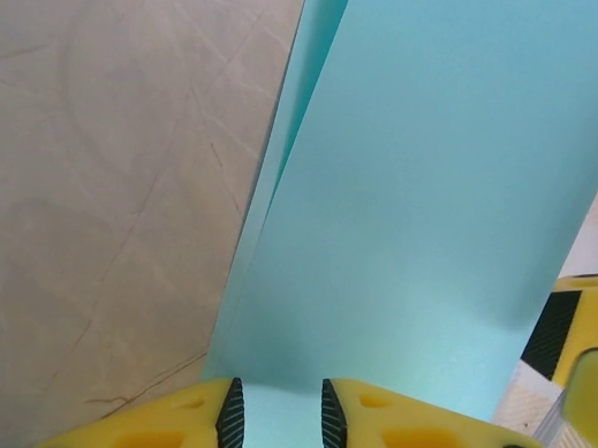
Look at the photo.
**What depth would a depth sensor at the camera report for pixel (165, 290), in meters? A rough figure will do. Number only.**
0.07

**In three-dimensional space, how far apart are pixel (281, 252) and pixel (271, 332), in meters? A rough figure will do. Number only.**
0.02

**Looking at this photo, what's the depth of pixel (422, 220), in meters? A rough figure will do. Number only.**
0.11

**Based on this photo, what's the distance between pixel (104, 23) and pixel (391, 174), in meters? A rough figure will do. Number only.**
0.07

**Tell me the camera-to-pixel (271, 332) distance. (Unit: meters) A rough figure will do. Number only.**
0.09

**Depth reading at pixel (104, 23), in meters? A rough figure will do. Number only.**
0.05

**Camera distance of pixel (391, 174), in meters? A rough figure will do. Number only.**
0.10

